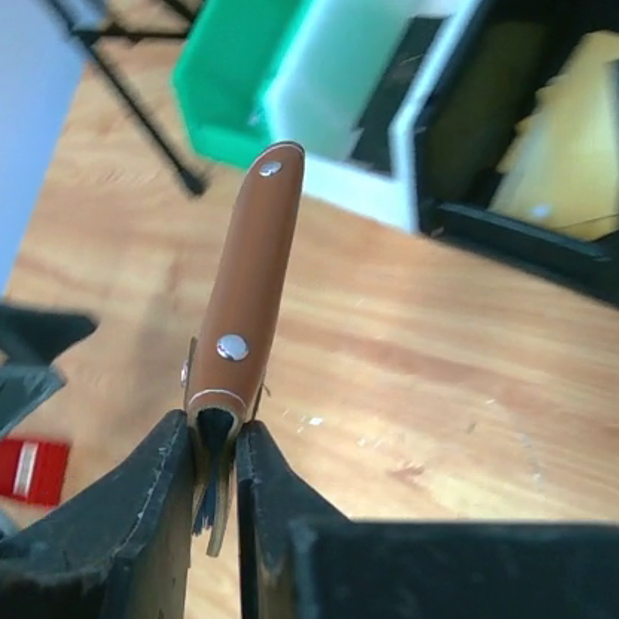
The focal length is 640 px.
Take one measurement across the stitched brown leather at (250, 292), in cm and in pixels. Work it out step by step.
True span ≈ 1.7 cm
Edges: (214, 283), (280, 301)
Span in pixels = √((280 − 214)² + (301 − 283)²) = 68 px
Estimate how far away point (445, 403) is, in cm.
36.1
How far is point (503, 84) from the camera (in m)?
0.343
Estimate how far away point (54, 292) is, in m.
0.702
